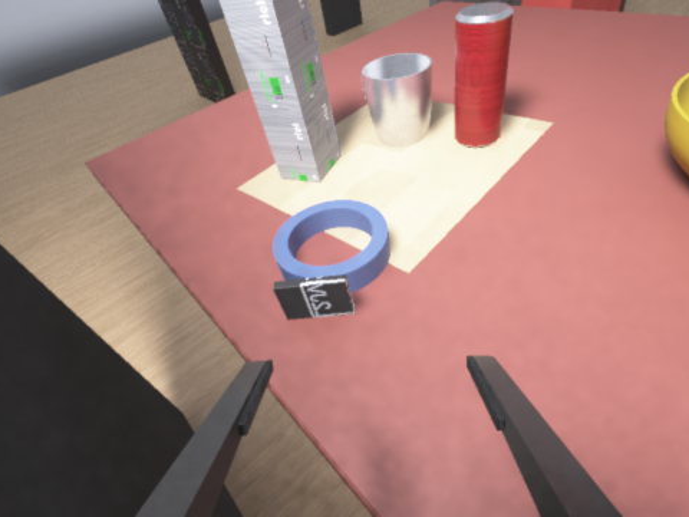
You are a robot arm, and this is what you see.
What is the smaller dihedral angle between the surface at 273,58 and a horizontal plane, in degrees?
approximately 90 deg
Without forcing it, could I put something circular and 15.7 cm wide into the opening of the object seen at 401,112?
nope
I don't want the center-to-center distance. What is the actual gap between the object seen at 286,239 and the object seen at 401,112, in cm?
approximately 13.4 cm
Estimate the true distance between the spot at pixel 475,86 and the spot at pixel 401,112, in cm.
approximately 8.4 cm
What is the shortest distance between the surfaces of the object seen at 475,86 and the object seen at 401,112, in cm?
approximately 2.7 cm
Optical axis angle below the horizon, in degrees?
approximately 43 deg
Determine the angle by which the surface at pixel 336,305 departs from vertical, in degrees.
approximately 0 deg
